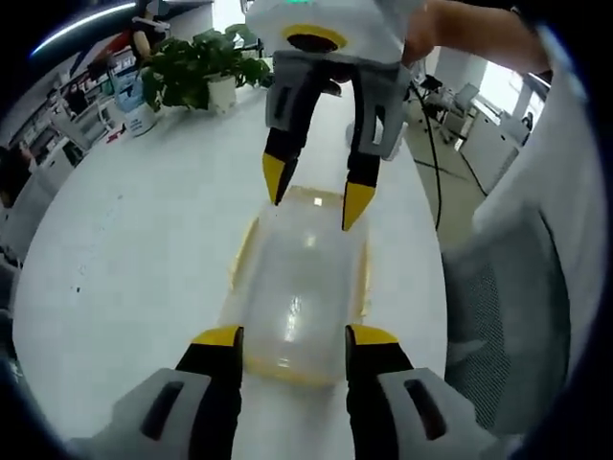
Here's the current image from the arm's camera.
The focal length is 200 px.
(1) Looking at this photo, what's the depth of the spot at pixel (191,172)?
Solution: 33.2 cm
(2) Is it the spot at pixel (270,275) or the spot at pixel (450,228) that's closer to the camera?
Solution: the spot at pixel (270,275)
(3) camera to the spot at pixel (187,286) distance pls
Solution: 21.8 cm
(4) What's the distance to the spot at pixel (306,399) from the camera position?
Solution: 15.7 cm
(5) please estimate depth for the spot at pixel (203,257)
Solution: 24.1 cm
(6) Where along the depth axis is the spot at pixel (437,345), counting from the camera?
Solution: 18.7 cm
